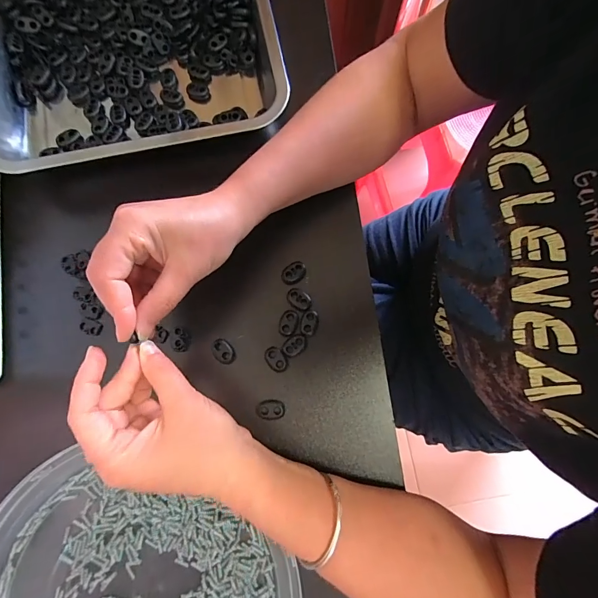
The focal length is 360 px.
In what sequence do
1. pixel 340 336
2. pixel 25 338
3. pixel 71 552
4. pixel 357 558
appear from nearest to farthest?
pixel 357 558
pixel 71 552
pixel 25 338
pixel 340 336

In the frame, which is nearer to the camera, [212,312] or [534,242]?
[534,242]

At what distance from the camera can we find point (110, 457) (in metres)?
0.21

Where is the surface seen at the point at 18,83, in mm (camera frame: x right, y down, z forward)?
(-275, -211, 353)

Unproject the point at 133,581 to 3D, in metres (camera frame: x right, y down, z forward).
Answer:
(-0.124, 0.212, 0.270)

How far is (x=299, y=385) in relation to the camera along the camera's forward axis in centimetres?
40.3

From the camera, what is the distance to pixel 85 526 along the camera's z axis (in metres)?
0.28

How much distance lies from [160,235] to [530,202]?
23.9cm

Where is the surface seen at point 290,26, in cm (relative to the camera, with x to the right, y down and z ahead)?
(-1.3, -45.1, 59.6)

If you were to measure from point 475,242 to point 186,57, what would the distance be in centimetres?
33.1

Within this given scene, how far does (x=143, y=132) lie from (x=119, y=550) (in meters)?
0.36

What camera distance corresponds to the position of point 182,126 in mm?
340

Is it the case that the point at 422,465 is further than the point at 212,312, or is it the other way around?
the point at 422,465

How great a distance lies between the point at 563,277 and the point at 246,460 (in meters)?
0.22

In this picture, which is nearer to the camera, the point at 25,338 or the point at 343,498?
the point at 343,498

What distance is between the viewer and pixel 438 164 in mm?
718

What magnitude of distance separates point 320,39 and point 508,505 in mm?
1215

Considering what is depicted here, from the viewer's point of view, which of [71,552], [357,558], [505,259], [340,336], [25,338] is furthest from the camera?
[340,336]

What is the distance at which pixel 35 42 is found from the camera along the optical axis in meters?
0.36

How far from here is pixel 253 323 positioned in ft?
1.36

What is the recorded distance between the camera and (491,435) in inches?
18.11

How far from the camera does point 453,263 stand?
279mm

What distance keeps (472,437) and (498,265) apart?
305mm
